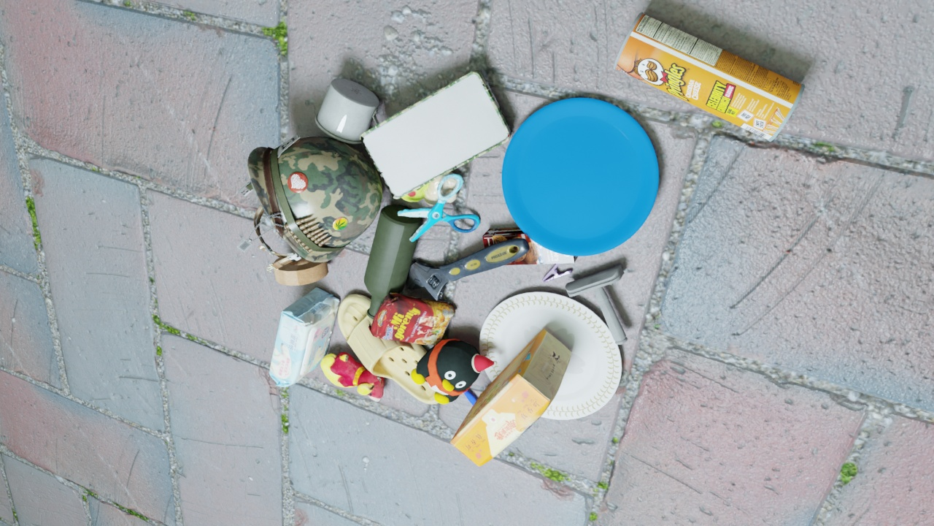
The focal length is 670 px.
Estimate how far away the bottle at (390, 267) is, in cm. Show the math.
Opposite edges: (402, 205), (373, 316)
Real size ≈ 19.4 cm
Apparent size = √((402 - 373)² + (316 - 205)²) = 115 px
Distance = focal length · real size / apparent size = 670 · 19.4 / 115 = 113.0 cm
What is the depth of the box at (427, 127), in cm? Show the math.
Opposite edges: (377, 170), (497, 102)
Real size ≈ 20.3 cm
Apparent size = √((497 - 377)² + (170 - 102)²) = 138 px
Distance = focal length · real size / apparent size = 670 · 20.3 / 138 = 98.6 cm
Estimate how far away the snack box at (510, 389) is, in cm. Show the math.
Opposite edges: (564, 345), (462, 453)
Real size ≈ 23.9 cm
Apparent size = √((564 - 462)² + (453 - 345)²) = 149 px
Distance = focal length · real size / apparent size = 670 · 23.9 / 149 = 107.5 cm
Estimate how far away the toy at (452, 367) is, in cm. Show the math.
Opposite edges: (480, 353), (436, 401)
Real size ≈ 11.0 cm
Apparent size = √((480 - 436)² + (401 - 353)²) = 65 px
Distance = focal length · real size / apparent size = 670 · 11.0 / 65 = 113.4 cm
